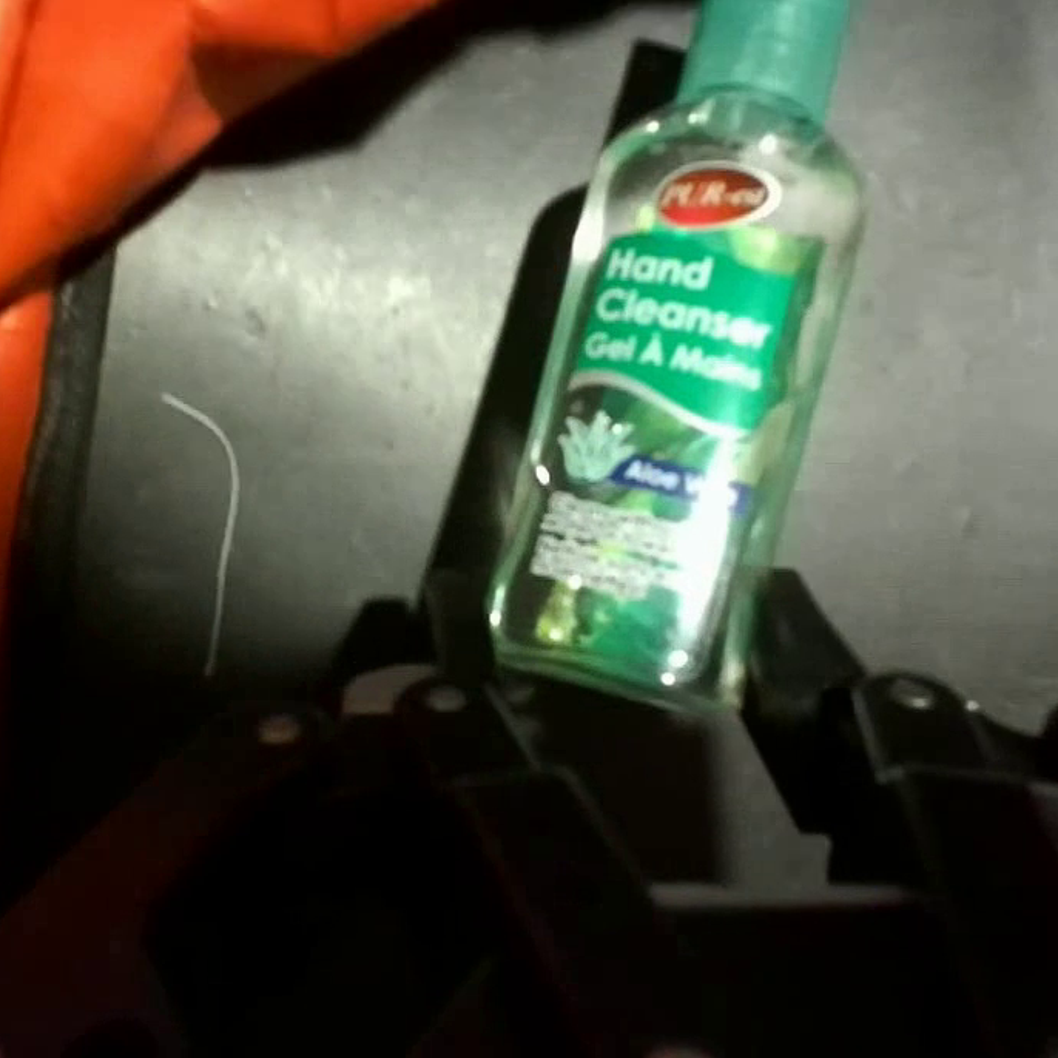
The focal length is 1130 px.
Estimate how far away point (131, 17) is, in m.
0.147
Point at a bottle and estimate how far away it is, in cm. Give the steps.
Pixel: (724, 205)
Edge pixels: (567, 290), (826, 359)
Size in pixels = √((826 - 567)² + (359 - 290)²) = 268 px
Actual size ≈ 3.7 cm
Distance from the camera = focal length · actual size / size in pixels = 1130 · 3.7 / 268 = 15.6 cm
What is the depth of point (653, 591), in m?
0.149
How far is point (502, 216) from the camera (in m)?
0.197
